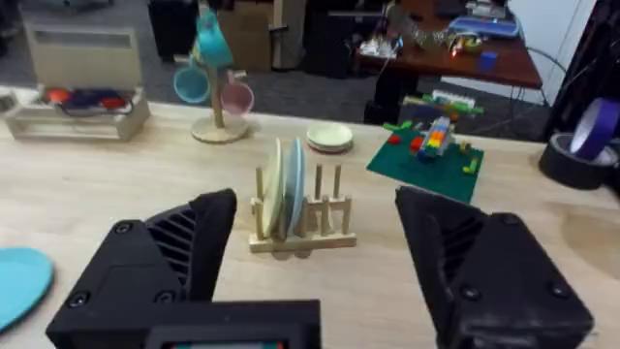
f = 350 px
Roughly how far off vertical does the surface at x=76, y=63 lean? About 9°.
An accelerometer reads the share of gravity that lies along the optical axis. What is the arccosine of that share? About 53°.
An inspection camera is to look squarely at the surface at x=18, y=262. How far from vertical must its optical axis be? About 13°.
